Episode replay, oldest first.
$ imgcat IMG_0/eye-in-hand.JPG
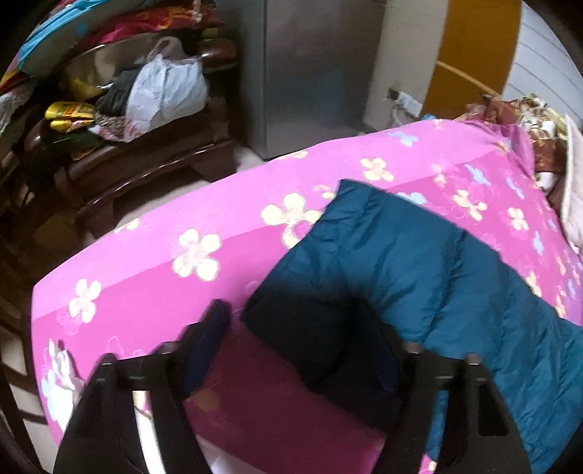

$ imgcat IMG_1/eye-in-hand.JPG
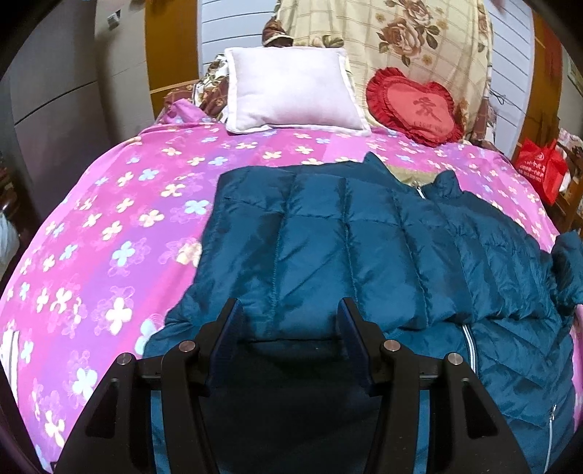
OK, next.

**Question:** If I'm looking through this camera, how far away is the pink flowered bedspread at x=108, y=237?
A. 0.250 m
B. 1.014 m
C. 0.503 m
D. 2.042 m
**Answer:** A.

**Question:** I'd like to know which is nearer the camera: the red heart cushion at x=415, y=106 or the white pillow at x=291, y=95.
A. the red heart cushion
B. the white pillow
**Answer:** B.

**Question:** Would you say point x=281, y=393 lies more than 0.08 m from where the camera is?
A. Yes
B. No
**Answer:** A.

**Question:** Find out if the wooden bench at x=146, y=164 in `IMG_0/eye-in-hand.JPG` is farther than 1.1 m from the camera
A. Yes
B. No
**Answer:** B.

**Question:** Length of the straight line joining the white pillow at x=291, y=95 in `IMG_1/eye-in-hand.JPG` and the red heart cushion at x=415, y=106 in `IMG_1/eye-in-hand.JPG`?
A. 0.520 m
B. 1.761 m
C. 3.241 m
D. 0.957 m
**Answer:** A.

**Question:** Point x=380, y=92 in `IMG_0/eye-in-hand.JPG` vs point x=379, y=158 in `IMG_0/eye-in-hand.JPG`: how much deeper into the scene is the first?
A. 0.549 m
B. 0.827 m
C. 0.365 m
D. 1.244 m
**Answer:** B.

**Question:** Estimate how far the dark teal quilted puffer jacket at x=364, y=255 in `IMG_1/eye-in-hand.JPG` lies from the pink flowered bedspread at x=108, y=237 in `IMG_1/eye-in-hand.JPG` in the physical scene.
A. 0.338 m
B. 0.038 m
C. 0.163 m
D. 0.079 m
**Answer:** A.

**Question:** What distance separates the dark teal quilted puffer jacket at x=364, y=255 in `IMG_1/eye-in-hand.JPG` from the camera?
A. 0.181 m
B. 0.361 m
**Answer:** A.

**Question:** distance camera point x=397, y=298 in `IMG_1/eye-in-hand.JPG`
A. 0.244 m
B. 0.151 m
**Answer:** B.

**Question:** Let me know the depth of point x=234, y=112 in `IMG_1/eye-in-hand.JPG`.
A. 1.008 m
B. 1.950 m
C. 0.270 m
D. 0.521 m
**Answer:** D.

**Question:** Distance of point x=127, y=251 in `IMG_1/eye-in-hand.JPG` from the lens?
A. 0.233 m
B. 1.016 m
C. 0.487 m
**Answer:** A.

